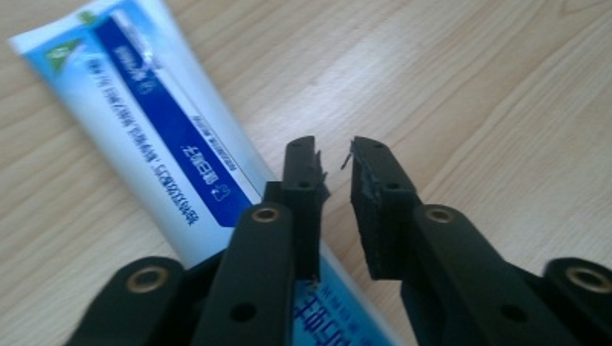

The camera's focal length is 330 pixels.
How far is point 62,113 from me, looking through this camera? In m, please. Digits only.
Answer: 0.133
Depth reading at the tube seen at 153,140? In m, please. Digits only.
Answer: 0.115
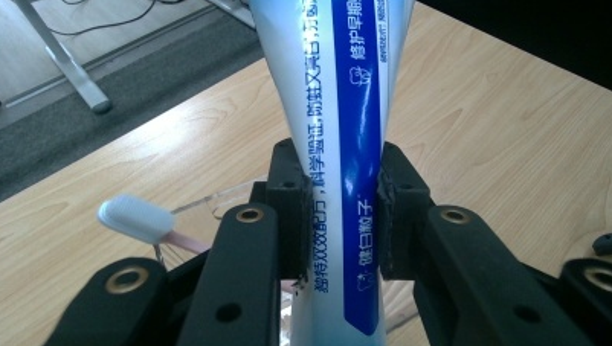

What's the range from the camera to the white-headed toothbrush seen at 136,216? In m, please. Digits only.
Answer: 0.133
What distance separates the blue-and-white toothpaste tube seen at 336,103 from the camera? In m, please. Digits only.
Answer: 0.085
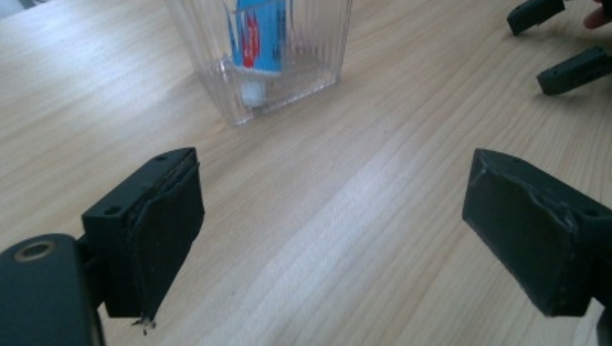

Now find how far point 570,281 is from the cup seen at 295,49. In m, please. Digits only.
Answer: 0.194
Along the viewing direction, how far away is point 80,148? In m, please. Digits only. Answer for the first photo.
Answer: 0.130
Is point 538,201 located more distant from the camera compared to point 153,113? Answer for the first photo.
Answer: Yep
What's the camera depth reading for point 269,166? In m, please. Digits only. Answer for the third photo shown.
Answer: 0.222
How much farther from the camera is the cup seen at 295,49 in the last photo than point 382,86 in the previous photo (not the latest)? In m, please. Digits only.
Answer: 0.132
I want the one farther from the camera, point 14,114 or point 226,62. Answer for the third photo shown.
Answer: point 14,114
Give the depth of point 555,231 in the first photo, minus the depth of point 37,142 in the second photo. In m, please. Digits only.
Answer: -0.978
